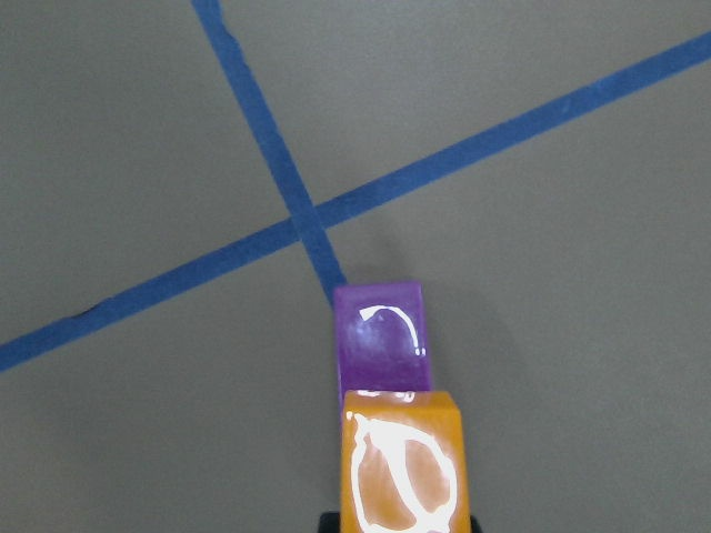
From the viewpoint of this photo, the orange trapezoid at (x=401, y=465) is 136 mm away.
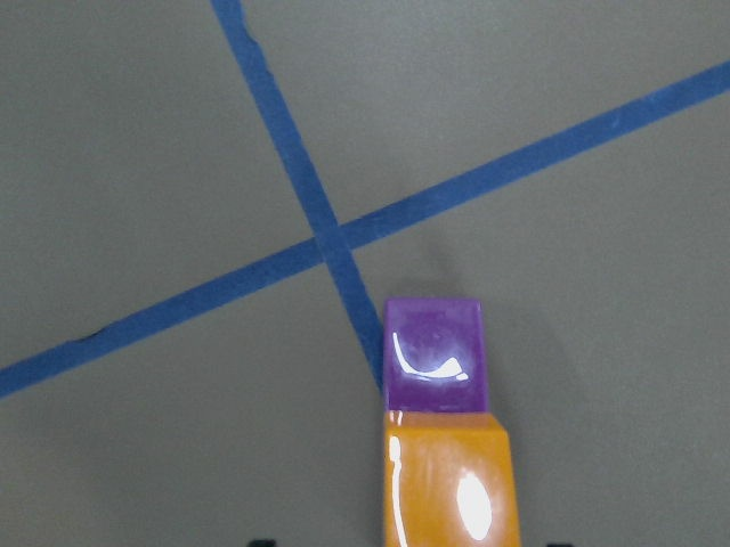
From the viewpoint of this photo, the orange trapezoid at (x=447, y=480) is 145 mm away.
